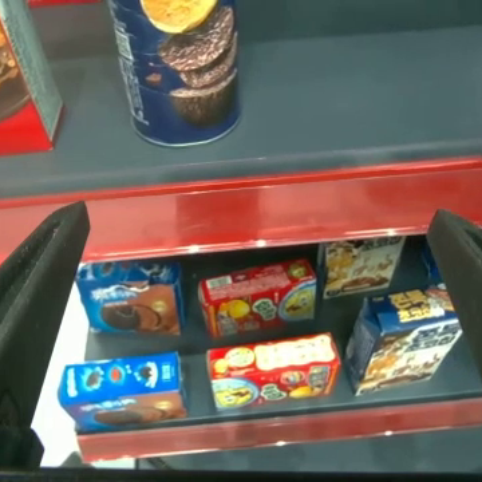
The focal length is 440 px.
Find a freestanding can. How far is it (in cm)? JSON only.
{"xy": [177, 35], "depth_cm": 18.1}
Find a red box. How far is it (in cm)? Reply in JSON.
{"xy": [279, 370], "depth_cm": 43.8}
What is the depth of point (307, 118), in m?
0.23
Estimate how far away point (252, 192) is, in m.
0.21
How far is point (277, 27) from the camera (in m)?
0.30
